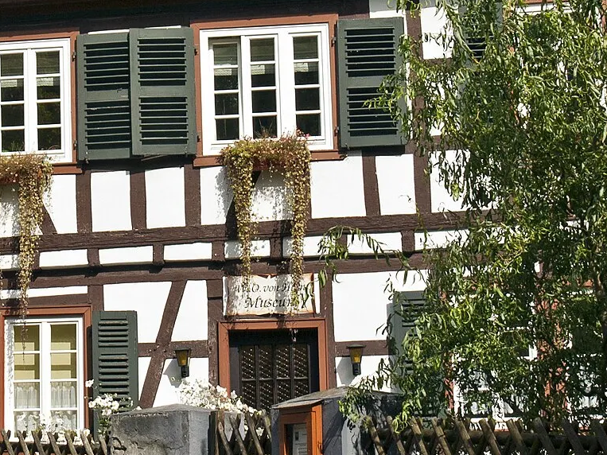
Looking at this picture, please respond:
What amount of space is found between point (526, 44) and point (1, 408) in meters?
9.33

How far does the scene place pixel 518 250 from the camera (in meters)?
9.48

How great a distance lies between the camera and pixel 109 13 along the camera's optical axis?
1755cm

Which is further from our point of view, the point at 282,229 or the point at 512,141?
the point at 282,229

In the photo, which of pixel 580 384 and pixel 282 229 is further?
pixel 282 229

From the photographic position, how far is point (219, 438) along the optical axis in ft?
38.0

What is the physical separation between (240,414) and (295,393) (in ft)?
15.8

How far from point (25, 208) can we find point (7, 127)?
3.01 ft

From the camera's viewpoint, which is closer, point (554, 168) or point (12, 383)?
point (554, 168)

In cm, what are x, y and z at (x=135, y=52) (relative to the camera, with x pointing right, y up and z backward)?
(-167, 174, -1726)

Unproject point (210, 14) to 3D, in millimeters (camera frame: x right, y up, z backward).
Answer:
(-929, 2140, -17428)

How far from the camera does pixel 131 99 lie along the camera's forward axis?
17230 millimetres

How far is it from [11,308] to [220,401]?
3.57m

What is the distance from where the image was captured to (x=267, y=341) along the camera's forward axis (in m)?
17.4

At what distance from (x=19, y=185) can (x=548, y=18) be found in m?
8.85

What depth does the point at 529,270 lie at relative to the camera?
950 cm

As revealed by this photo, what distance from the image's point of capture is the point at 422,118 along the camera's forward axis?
10.3 m

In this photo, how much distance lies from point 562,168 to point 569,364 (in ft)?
3.42

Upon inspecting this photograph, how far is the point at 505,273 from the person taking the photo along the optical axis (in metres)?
9.51

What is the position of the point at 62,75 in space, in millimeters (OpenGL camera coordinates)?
(-2448, 1546, -17538)

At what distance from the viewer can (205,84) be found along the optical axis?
1735 cm
